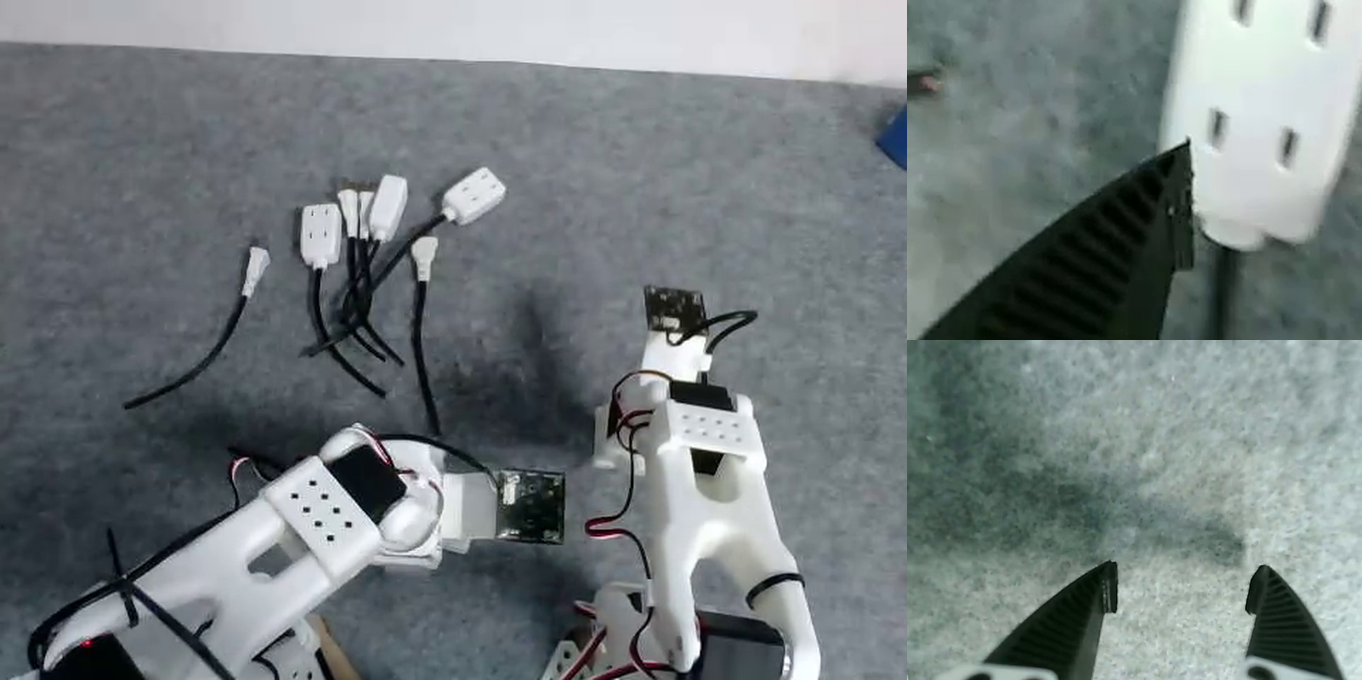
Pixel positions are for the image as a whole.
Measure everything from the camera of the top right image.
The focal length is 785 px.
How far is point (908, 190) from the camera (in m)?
0.16
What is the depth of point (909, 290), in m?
0.17
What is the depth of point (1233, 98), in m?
0.12
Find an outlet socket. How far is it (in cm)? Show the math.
Pixel: (1275, 74)
Endpoints: (1171, 65), (1356, 111)
Span in the image = sqrt((1356 - 1171)^2 + (111 - 65)^2) = 191 px
Physical span: about 3.1 cm
Distance from the camera = focal length * physical span / span in the image = 785 * 3.1 / 191 = 12.7 cm
